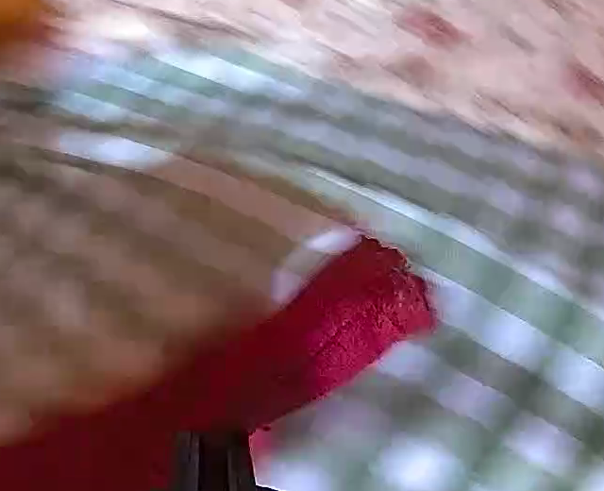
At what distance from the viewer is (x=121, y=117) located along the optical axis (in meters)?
0.317

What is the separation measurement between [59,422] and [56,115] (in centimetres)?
20.0

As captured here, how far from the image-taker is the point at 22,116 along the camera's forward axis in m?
0.333

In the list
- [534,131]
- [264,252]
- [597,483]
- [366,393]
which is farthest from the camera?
[534,131]

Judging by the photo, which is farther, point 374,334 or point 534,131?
point 534,131

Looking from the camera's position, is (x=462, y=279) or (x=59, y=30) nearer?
(x=462, y=279)

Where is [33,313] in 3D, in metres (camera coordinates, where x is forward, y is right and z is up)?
(0.246, -0.121, -0.029)

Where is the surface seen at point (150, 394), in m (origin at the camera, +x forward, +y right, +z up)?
(0.210, -0.056, -0.056)

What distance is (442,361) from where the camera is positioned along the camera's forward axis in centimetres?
20.5

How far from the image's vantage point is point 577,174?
0.268m

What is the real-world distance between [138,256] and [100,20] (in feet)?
0.751

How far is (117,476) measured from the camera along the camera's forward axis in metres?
0.189

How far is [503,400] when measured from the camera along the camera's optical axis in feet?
0.624

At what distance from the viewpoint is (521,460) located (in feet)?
0.577

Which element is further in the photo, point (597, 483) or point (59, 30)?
point (59, 30)

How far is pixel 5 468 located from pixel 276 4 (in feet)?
1.021

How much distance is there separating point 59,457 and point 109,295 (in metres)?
0.077

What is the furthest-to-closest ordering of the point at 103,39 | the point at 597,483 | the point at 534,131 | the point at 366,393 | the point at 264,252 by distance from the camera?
the point at 103,39, the point at 534,131, the point at 264,252, the point at 366,393, the point at 597,483

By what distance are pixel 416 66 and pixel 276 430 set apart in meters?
0.243

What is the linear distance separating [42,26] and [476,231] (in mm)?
361

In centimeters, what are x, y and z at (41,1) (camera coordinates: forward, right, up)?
(41.6, -20.2, 20.5)

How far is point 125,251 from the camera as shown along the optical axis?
259 mm

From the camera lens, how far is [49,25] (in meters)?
0.408
